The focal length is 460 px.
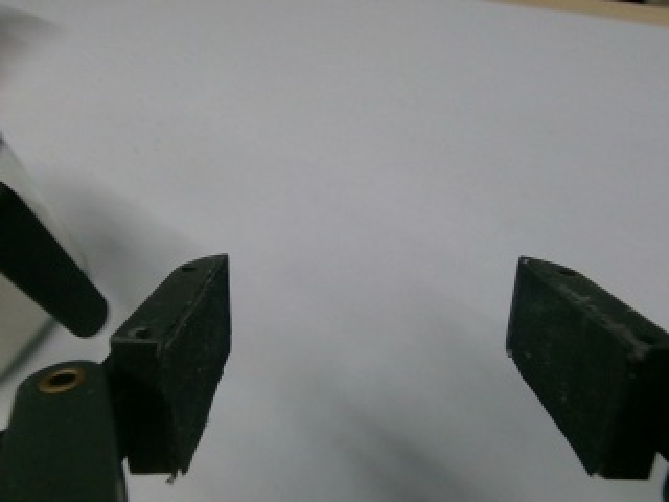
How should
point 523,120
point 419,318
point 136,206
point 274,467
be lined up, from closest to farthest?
point 274,467 → point 419,318 → point 136,206 → point 523,120

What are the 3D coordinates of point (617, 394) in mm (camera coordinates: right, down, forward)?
(42, 21, 68)

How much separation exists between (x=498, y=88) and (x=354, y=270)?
6.35 inches

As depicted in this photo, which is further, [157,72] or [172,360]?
[157,72]

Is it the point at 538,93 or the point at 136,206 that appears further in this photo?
the point at 538,93

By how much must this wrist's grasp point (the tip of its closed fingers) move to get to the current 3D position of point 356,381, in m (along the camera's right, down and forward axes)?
(0.001, 0.038, 0.042)

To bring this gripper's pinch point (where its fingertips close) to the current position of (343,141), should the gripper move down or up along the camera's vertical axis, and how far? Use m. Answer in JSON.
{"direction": "up", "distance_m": 0.066}

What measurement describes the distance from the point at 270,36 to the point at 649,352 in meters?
0.347

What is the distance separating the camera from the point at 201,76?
12.24 inches

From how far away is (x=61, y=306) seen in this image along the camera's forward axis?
13.9 cm

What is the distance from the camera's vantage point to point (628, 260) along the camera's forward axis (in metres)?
0.178

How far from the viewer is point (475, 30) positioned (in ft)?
1.074

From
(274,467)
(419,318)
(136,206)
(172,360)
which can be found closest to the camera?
(172,360)

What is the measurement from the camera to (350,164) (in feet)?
0.766

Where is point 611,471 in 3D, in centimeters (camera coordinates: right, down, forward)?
(4.3, 3.4, 7.1)

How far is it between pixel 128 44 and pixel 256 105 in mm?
160

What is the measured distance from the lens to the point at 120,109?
0.947ft

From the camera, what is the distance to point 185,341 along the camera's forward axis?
0.073 meters

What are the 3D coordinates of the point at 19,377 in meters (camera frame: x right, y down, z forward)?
(-0.116, 0.047, 0.164)

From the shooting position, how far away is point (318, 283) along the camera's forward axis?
7.22 inches

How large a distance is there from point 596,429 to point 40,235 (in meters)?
0.143

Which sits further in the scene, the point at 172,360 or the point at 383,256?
the point at 383,256

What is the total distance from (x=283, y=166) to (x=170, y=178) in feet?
0.196

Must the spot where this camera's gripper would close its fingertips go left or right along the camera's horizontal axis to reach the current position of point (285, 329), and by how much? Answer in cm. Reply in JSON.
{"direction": "left", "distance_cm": 2.5}

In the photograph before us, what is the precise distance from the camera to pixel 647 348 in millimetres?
65

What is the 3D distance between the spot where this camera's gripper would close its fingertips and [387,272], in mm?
73

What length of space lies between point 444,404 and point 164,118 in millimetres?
233
